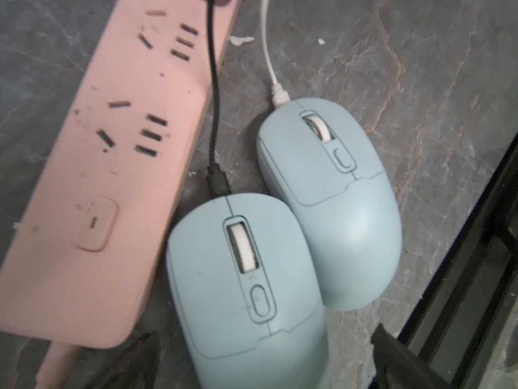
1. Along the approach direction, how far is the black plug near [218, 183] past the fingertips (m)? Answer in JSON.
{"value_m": 0.042}
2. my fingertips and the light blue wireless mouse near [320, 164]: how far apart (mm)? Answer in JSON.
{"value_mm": 76}
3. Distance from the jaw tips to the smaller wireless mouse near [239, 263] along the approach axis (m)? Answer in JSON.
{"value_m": 0.009}
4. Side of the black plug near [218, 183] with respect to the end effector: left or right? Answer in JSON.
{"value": "left"}
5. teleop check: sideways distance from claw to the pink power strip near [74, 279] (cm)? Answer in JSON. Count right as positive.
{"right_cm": -6.6}
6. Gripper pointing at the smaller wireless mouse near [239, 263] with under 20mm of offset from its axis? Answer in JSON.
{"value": false}
